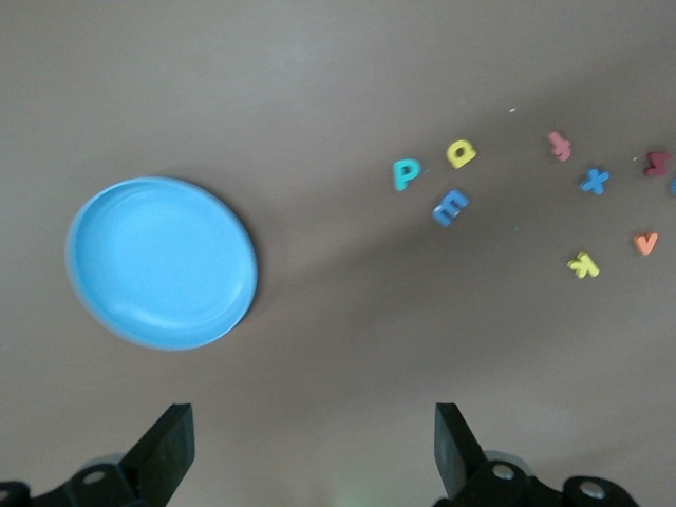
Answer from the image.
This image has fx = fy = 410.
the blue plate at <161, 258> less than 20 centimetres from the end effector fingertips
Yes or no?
No
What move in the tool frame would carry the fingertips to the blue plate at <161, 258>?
19.2 centimetres left, 3.6 centimetres up and 29.6 centimetres forward
